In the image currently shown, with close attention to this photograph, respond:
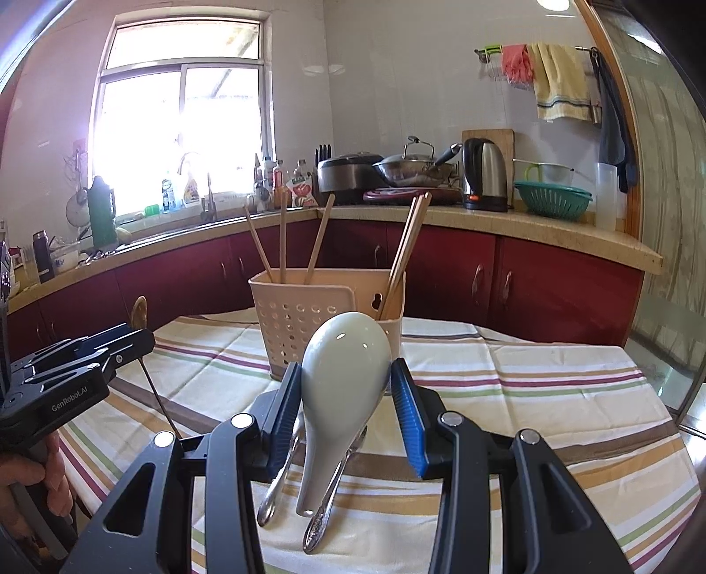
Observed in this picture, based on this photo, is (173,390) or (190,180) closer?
(173,390)

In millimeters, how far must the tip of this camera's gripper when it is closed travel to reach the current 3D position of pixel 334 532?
157

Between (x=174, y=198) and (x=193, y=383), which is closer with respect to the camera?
(x=193, y=383)

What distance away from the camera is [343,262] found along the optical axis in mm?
1020

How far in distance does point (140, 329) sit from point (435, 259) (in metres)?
0.67

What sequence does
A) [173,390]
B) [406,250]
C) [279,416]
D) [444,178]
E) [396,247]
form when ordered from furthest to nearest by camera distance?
1. [444,178]
2. [396,247]
3. [173,390]
4. [406,250]
5. [279,416]

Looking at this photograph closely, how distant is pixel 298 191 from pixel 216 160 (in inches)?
22.78

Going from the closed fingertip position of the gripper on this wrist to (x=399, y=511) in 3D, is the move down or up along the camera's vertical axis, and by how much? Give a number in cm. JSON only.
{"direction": "down", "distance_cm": 14.3}

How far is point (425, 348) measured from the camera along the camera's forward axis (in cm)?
41.2

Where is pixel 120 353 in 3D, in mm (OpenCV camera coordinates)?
(-149, 34, 131)

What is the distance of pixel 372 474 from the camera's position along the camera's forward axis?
219mm

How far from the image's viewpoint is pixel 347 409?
0.10 meters

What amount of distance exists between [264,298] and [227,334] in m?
0.23

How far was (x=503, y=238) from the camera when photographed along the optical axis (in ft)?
1.73

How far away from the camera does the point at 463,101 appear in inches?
34.94

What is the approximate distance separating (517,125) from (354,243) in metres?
0.87

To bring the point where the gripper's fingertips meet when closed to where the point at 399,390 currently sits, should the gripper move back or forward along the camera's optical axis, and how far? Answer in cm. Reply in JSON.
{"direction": "back", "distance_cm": 2.8}

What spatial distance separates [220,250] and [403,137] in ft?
3.55

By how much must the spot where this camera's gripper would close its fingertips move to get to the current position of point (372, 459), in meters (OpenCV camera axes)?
(0.026, 0.120, 0.106)

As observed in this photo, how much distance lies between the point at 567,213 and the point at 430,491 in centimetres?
84.6

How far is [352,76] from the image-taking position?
128.3 centimetres

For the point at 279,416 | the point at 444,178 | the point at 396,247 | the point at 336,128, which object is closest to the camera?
the point at 279,416

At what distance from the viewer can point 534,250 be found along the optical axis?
0.48 m

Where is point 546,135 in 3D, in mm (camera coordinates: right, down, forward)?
(790, -654, 677)

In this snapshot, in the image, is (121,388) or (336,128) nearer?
(121,388)

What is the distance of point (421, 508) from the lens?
17.7 centimetres

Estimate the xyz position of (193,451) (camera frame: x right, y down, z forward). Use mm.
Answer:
(-46, 45, 63)
